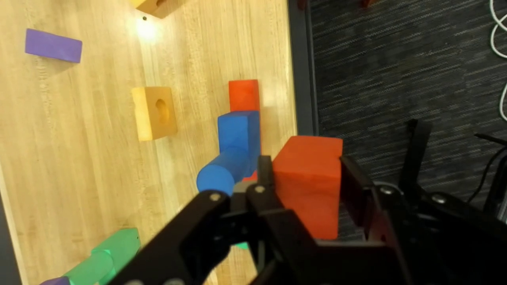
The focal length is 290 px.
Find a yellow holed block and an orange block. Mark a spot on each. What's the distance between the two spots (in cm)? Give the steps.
Yellow holed block: pixel (155, 117), depth ≈ 41.6 cm
Orange block: pixel (307, 166), depth ≈ 15.4 cm
Gap in the image plane ≈ 17.6 cm
Depth gap = 41.6 - 15.4 = 26.2 cm
Distance = √(gap in the image plane² + depth gap²) = √(17.6² + 26.2²) = 31.6 cm
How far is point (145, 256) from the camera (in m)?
0.09
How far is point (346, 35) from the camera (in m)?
1.31
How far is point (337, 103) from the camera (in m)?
1.39
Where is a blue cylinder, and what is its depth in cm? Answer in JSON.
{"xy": [224, 171], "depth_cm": 26.9}
